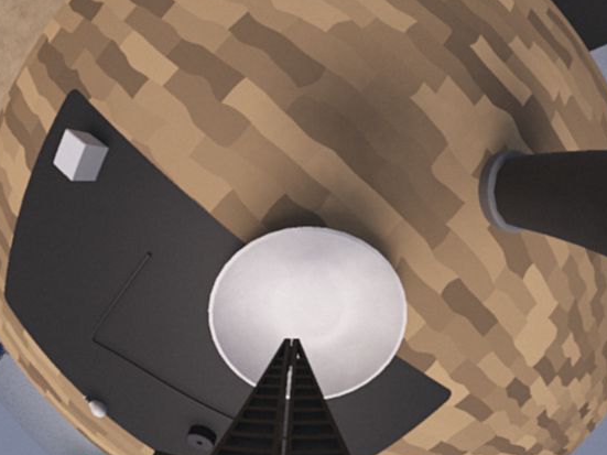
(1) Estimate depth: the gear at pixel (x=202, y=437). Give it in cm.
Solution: 28
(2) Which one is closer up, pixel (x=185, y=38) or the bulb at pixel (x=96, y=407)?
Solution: pixel (x=185, y=38)
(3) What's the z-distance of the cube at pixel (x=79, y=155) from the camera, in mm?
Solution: 206
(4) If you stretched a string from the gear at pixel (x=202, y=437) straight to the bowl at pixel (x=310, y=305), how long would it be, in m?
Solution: 0.25
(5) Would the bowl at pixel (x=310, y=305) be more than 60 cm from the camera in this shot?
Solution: no
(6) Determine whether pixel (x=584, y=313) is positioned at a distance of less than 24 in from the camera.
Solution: yes
